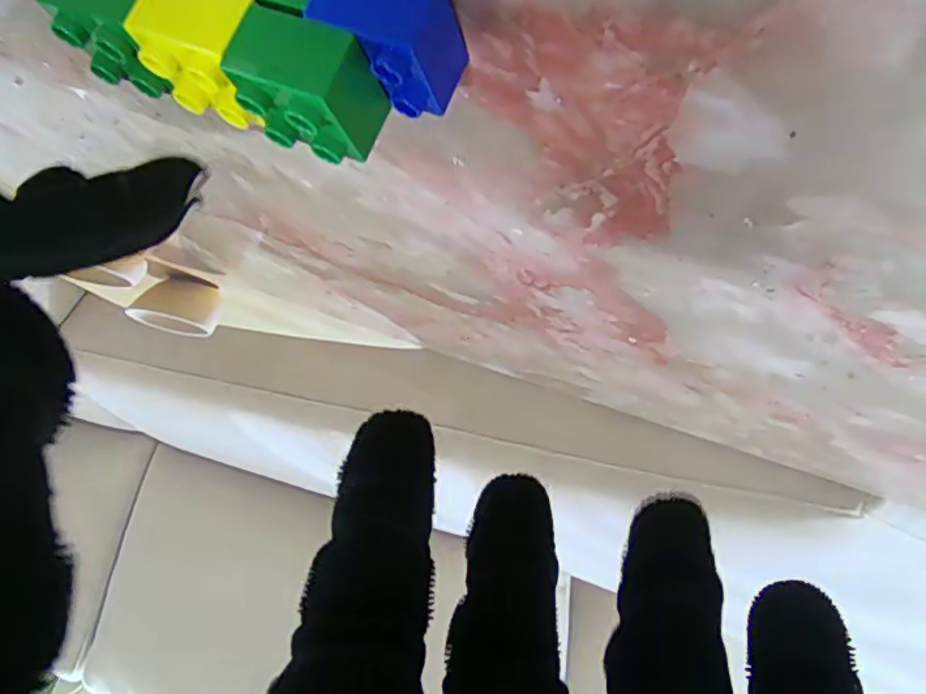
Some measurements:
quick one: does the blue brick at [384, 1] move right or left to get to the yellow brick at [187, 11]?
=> Left.
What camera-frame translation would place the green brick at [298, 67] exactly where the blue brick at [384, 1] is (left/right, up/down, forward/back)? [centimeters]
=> 2.1 cm to the right, then 1.5 cm up, then 0.2 cm back.
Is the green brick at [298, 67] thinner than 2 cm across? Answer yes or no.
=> No.
